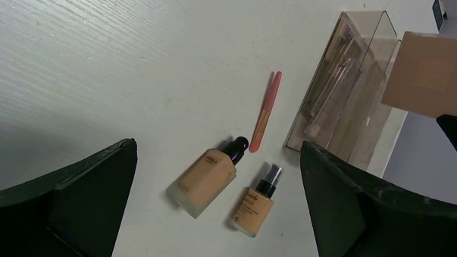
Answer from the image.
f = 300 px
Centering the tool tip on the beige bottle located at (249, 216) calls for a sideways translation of 1.3 inches right.
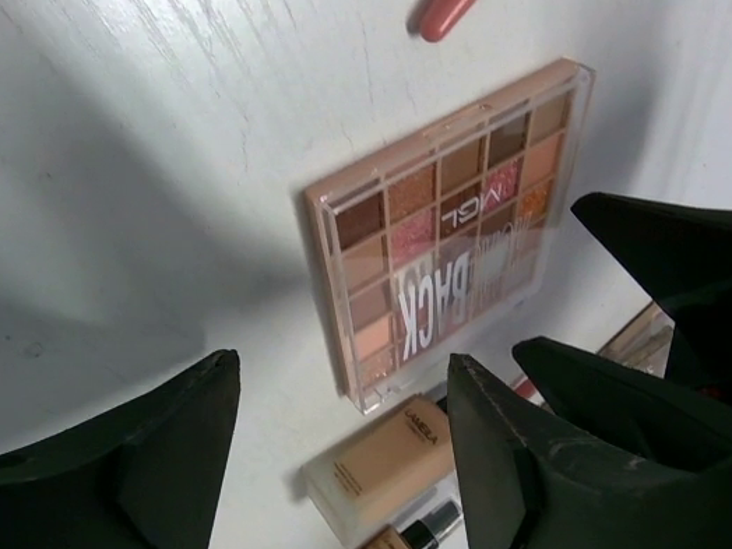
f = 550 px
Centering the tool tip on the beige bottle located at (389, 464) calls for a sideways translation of 0.7 inches right.
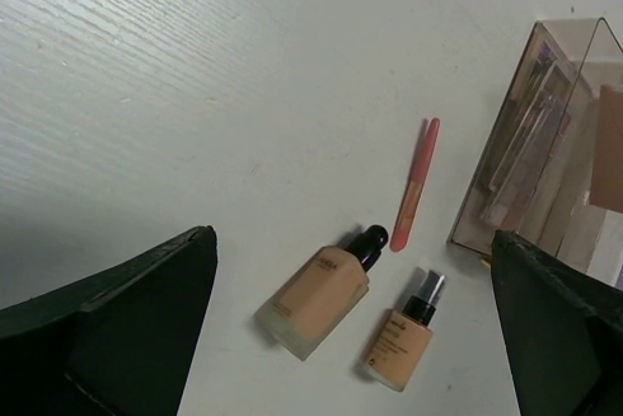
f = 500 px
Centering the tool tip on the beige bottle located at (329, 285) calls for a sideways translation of 0.8 inches left.
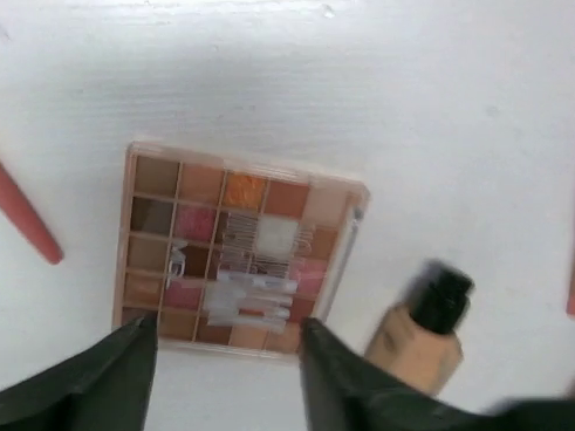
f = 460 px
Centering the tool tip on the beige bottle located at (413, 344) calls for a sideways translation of 3.5 inches right.
